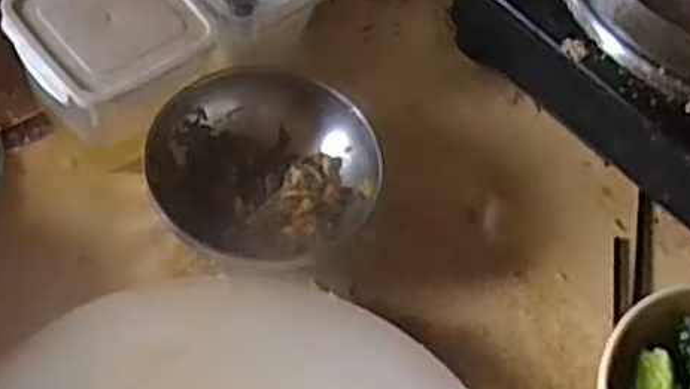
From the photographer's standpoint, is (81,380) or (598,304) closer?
(81,380)

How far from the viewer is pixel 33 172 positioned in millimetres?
657

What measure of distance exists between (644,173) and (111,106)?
0.42 meters

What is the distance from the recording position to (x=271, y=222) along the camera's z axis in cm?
61.9

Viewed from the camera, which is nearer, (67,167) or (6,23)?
(6,23)

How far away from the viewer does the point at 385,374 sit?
0.56m

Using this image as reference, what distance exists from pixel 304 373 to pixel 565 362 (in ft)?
0.68

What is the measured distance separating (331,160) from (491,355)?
0.19 metres

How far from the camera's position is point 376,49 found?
0.78 metres

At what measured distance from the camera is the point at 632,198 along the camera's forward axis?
28.81 inches

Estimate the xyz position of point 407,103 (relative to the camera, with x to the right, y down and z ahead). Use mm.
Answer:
(54, -80, 749)

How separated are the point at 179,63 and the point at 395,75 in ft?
0.75

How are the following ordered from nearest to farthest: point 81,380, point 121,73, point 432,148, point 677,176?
point 81,380, point 121,73, point 677,176, point 432,148

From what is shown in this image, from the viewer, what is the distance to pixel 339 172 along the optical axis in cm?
66.0

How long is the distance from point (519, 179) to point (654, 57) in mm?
143

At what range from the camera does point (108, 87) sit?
0.58m

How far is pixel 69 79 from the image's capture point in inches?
22.56

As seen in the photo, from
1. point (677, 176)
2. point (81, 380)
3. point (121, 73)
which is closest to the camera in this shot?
point (81, 380)

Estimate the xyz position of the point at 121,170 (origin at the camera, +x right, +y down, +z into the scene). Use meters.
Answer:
(-0.183, -0.019, 0.676)

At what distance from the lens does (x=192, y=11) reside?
2.060 feet

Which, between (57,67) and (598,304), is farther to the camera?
(598,304)

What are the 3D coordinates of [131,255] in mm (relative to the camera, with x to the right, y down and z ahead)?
(-165, 47, 640)

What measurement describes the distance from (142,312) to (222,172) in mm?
128
